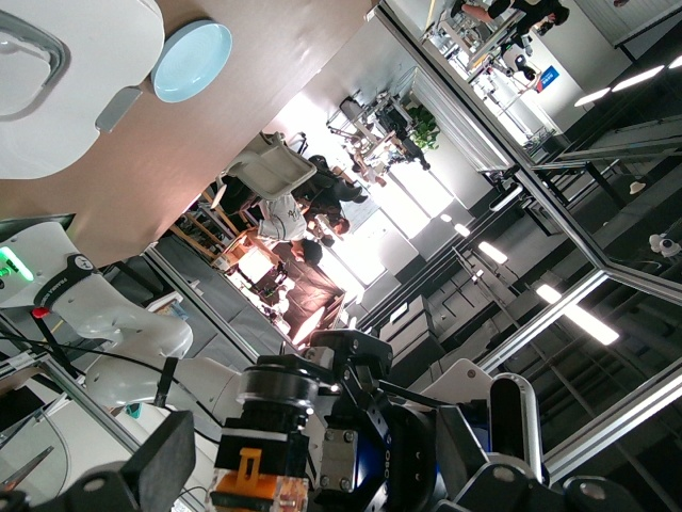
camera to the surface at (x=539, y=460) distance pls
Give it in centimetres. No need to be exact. Maybe 24 cm.
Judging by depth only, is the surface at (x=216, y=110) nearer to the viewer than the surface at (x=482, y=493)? nope
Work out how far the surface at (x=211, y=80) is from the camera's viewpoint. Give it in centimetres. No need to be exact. The depth is 84 cm.
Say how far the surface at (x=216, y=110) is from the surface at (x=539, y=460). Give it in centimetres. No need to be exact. Around 102 cm, point to point.
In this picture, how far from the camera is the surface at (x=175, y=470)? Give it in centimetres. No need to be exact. The depth is 13 cm.
